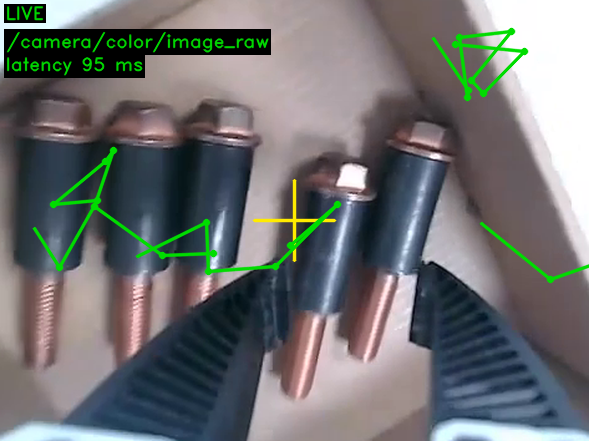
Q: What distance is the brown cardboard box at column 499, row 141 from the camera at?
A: ~133 millimetres.
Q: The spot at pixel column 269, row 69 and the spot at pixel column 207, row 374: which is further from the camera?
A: The spot at pixel column 269, row 69.
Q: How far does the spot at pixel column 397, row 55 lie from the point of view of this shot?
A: ~158 millimetres.
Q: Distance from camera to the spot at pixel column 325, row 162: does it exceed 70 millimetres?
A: Yep.
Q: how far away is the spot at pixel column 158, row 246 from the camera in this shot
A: ~149 millimetres.
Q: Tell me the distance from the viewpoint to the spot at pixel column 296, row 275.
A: ~164 millimetres.
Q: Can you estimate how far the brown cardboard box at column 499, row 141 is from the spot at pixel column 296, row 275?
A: ~68 millimetres.
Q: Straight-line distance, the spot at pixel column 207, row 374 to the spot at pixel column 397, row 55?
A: ~105 millimetres.
